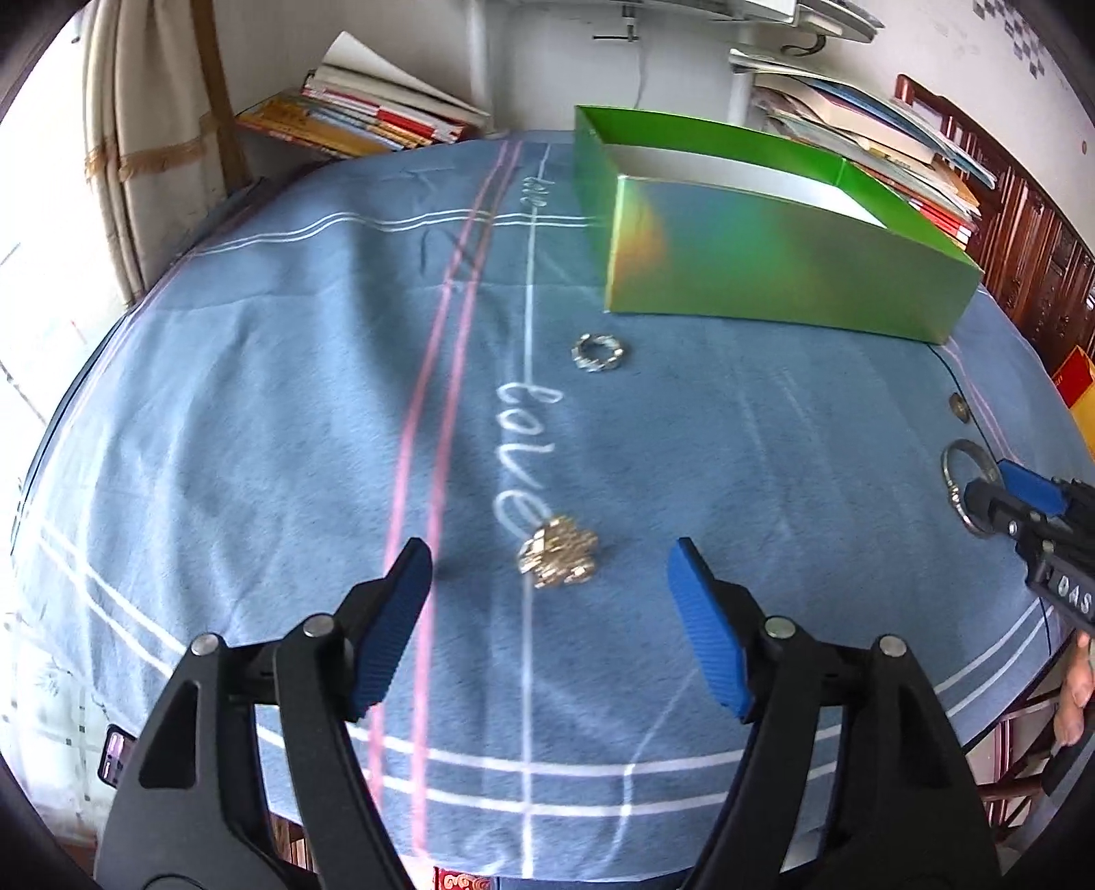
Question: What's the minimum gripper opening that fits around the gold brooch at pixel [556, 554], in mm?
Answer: Probably around 22 mm.

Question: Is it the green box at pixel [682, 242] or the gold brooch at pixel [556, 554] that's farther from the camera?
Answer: That would be the green box.

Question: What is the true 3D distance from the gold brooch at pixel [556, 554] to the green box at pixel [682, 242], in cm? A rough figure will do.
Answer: I get 14 cm.

